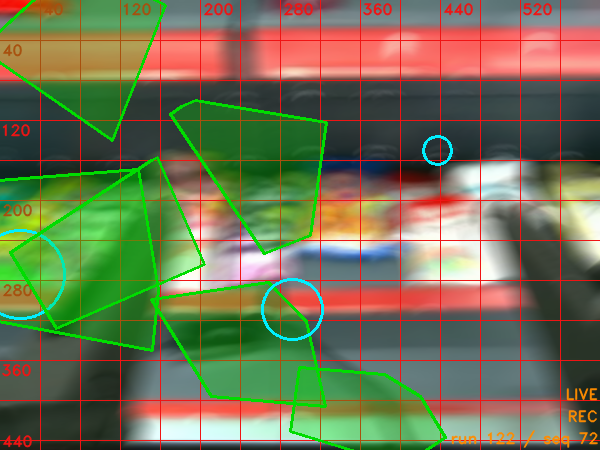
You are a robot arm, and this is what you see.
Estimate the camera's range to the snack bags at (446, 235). 687mm.
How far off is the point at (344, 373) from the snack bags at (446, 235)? 438mm.
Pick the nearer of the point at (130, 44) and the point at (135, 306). The point at (135, 306).
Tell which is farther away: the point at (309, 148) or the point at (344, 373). The point at (344, 373).
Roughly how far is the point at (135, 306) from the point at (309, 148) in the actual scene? 733mm.
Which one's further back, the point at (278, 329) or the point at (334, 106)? The point at (278, 329).
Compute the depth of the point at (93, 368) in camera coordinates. 73mm.
